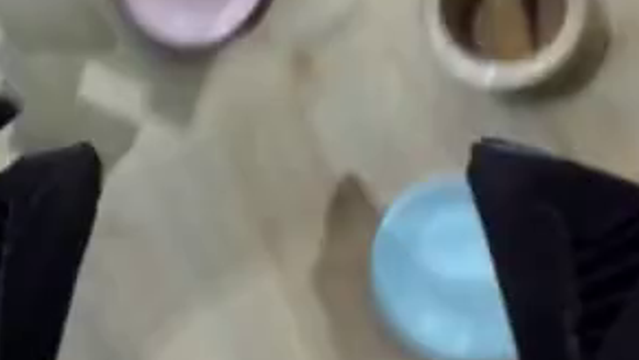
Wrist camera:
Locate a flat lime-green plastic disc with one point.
I don't see a flat lime-green plastic disc.
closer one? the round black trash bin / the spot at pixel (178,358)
No round black trash bin in view, so I can't say.
